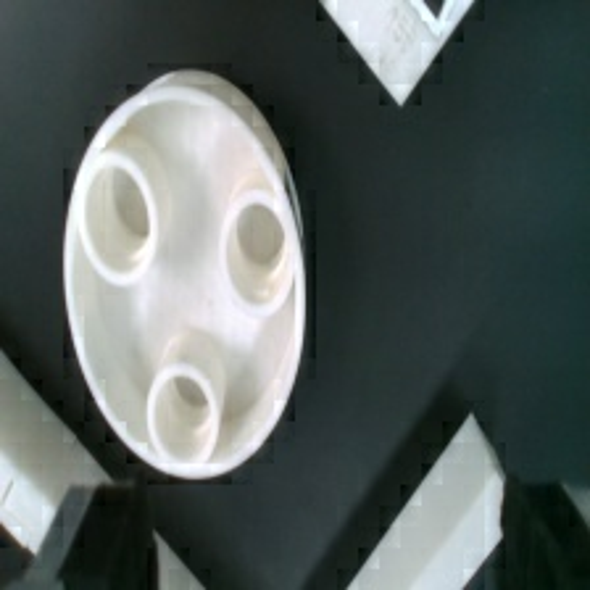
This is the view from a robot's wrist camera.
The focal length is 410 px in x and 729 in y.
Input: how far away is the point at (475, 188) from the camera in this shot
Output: 20.0 cm
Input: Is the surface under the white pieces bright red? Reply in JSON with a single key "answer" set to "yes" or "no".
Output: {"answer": "no"}
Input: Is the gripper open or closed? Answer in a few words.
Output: Open, with fingers apart
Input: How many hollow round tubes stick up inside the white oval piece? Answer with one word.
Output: Three
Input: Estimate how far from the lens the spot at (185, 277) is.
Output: 19.6 cm
